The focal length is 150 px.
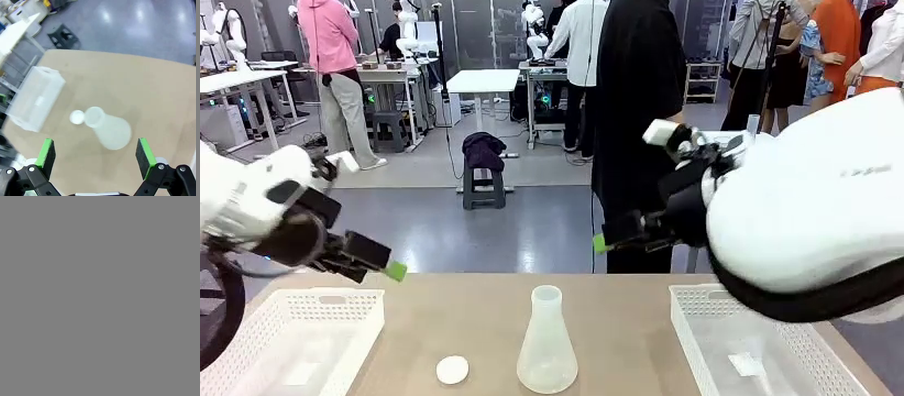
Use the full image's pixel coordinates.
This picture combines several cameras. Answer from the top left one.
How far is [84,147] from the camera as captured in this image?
48.2 centimetres

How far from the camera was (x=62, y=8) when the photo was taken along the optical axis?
3.688 m

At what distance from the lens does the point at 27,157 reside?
0.566 meters

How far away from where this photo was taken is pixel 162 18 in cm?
188.8

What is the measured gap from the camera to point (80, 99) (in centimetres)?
58.1

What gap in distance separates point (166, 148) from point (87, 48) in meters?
2.100

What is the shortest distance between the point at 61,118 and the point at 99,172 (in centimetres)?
26.6

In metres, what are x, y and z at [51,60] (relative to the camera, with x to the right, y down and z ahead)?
(-0.268, -0.217, 0.805)

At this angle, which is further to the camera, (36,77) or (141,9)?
(141,9)

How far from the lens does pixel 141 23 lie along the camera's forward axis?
1998 millimetres

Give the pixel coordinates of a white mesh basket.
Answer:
(36,98)

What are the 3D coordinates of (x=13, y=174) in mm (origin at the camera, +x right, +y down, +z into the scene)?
(-61, 56, 86)

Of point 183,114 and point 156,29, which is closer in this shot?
point 183,114

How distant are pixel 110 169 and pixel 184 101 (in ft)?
1.015

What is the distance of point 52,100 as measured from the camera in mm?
627

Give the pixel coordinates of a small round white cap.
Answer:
(76, 116)

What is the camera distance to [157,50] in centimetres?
167.3

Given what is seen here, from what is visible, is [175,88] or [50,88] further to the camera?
[50,88]

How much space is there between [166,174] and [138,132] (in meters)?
0.350
